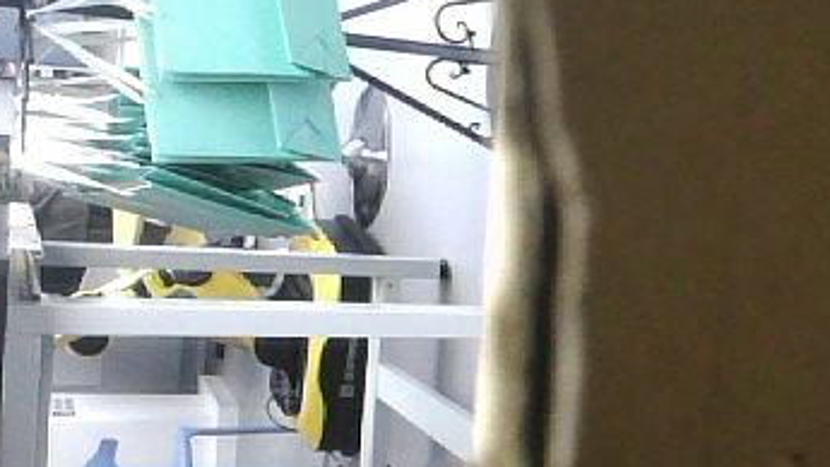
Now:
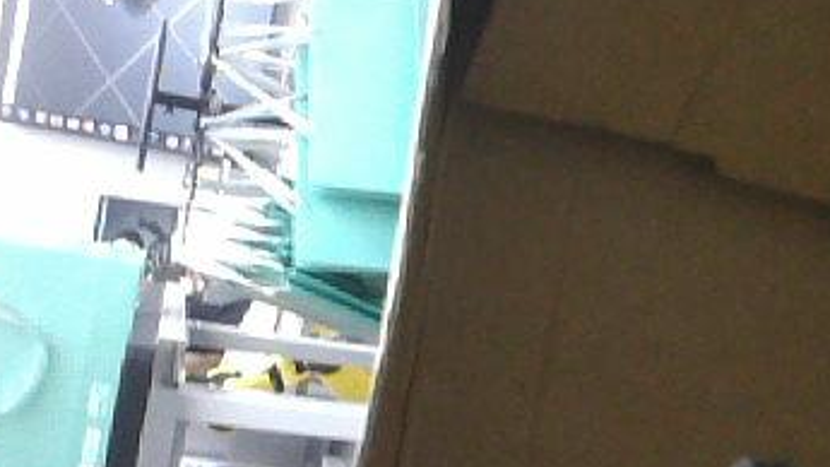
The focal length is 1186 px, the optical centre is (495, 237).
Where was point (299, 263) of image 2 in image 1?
[157, 159]
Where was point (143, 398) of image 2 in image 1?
[0, 316]
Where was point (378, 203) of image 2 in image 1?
[240, 85]
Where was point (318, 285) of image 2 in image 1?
[181, 180]
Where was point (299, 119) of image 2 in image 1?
[138, 2]
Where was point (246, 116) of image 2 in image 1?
[76, 6]
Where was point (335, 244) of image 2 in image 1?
[196, 133]
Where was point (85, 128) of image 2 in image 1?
out of view
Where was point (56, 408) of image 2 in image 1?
out of view
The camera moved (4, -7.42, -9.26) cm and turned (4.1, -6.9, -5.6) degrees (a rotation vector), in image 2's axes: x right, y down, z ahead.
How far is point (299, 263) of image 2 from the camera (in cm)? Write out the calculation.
In image 1: (157, 159)
Lens distortion: small
Corrected for the turn = (157, 159) rotated by (-4.1, 6.9, 5.6) degrees = (312, 220)
Parallax in y = 220 - 263 = -43 px
Pixels from centre = 220 - 237 = -17 px
Depth = (focal length × move down - pixels from centre × move ahead) / parallax = (1186 × (-7.42) - (-17) × (-9.26)) / (-43) = (-8800.12 - 157.42) / (-43) = -8957.54 / (-43) = 208.3 cm
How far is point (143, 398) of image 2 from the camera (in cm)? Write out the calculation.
In image 1: (0, 316)
Lens distortion: small
Corrected for the turn = (0, 316) rotated by (-4.1, 6.9, 5.6) degrees = (149, 356)
Parallax in y = 356 - 398 = -42 px
Pixels from centre = 356 - 237 = 119 px
Depth = (focal length × move down - pixels from centre × move ahead) / parallax = (1186 × (-7.42) - 119 × (-9.26)) / (-42) = (-8800.12 - (-1101.94)) / (-42) = -7698.18 / (-42) = 183.3 cm
